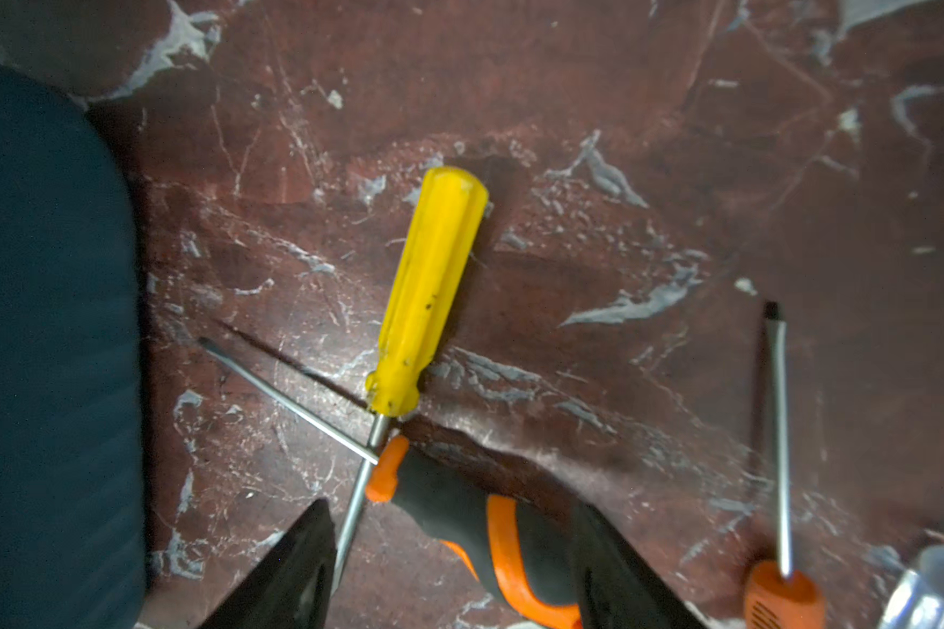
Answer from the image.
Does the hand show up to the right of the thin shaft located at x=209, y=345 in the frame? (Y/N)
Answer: Y
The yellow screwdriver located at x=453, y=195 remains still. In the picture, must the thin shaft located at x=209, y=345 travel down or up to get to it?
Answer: Up
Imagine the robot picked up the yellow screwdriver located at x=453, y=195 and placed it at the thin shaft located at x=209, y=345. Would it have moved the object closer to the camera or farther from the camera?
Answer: Farther
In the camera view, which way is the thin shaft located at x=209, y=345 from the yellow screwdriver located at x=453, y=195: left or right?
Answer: Left
